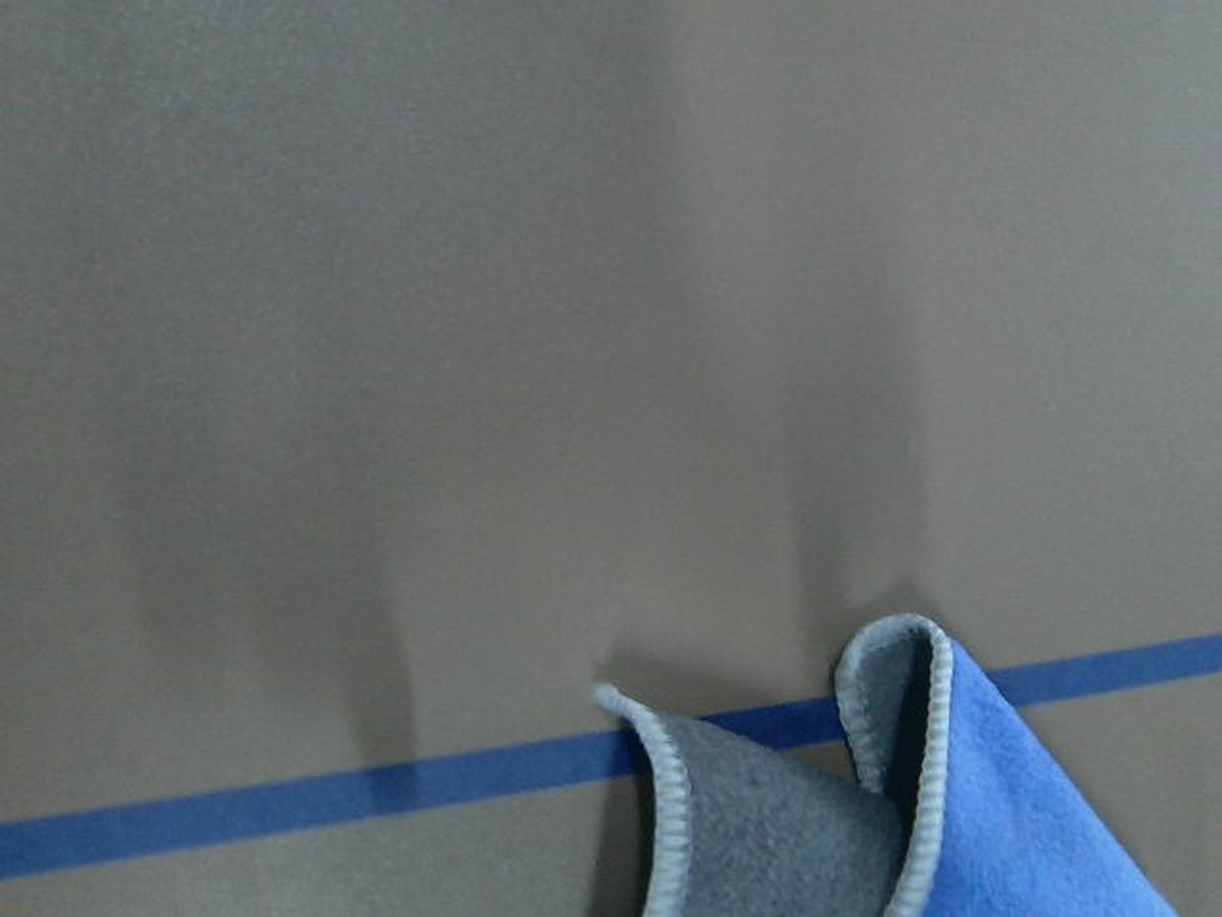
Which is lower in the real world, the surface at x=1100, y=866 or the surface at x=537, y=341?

The surface at x=537, y=341.

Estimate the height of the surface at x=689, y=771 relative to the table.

About 2.3 cm.

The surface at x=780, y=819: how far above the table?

About 2.7 cm.

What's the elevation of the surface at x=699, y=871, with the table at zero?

About 3.0 cm.

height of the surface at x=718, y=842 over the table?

About 2.9 cm.

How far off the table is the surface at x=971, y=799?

About 2.8 cm.

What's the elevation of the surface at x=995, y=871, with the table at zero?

About 3.2 cm.

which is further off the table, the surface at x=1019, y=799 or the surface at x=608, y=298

The surface at x=1019, y=799.

